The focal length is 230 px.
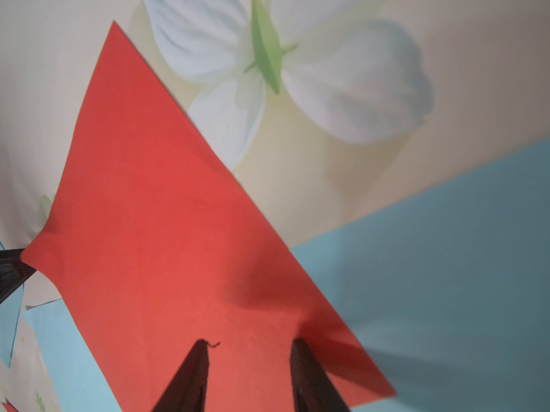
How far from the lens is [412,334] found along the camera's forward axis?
0.087 metres

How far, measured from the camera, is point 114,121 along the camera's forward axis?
129 mm

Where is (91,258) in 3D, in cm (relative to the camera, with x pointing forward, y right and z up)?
(16.0, -13.9, -3.7)

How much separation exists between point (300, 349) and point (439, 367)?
0.047 meters

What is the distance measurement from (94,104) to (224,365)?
164 millimetres

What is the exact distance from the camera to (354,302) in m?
0.093

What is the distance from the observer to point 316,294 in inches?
3.82

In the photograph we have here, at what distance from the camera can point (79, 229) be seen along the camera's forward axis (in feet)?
0.529

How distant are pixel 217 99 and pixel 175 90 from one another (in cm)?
2.6

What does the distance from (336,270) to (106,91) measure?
0.154 metres

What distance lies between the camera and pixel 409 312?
8.6 centimetres

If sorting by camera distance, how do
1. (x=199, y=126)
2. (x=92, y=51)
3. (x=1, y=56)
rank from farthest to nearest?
(x=1, y=56) → (x=92, y=51) → (x=199, y=126)

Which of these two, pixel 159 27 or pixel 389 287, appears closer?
pixel 389 287

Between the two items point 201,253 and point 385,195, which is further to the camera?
point 201,253

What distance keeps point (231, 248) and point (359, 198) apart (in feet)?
0.197

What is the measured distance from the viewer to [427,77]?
0.075 metres

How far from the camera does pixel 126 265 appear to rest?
0.472 ft

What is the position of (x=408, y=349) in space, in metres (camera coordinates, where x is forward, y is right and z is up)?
(0.088, 0.048, -0.048)

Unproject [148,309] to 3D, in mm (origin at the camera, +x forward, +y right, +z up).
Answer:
(142, -83, -63)

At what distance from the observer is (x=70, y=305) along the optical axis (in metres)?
0.189

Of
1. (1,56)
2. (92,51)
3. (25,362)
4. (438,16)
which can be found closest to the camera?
(438,16)

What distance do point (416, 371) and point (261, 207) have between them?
0.080 m
